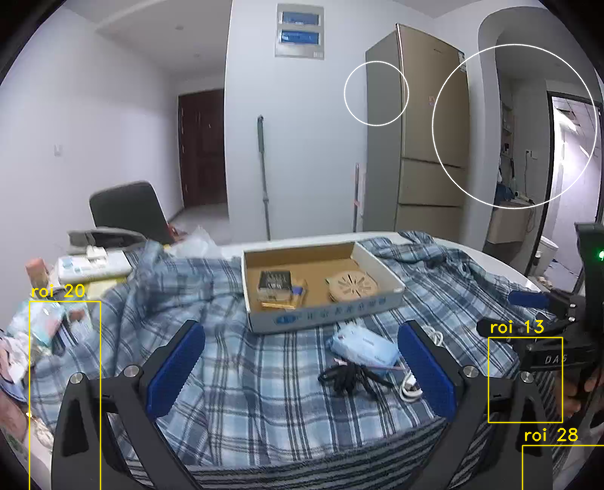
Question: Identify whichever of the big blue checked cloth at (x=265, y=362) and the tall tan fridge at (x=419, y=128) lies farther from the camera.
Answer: the tall tan fridge

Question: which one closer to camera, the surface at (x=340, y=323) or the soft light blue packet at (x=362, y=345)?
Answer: the soft light blue packet at (x=362, y=345)

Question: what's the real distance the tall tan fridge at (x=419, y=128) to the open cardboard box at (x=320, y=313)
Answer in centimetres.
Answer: 114.9 centimetres

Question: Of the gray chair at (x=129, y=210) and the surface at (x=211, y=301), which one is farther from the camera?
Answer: the gray chair at (x=129, y=210)

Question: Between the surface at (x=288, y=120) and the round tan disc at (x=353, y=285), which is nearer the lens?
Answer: the round tan disc at (x=353, y=285)

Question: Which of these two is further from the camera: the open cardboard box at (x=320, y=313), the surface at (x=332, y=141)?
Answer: the surface at (x=332, y=141)

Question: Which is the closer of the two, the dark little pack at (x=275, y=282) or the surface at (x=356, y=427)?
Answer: the surface at (x=356, y=427)

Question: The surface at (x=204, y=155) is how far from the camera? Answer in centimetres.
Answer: 353.4 centimetres

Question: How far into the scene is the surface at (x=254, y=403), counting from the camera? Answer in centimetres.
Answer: 19.3 centimetres

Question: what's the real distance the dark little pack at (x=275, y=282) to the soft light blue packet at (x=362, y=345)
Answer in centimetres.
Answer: 15.6 centimetres

